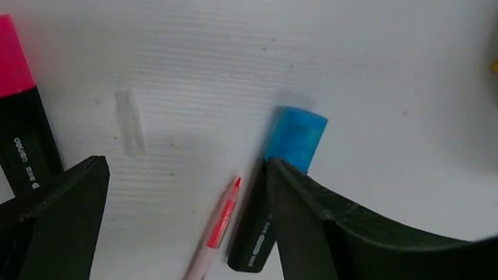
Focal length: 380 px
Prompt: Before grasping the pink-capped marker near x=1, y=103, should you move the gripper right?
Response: No.

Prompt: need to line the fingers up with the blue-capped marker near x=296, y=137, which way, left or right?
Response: Right.

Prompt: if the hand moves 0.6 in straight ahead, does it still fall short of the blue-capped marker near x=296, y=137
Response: Yes.

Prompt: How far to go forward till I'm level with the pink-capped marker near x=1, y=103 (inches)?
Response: 1.0 in.

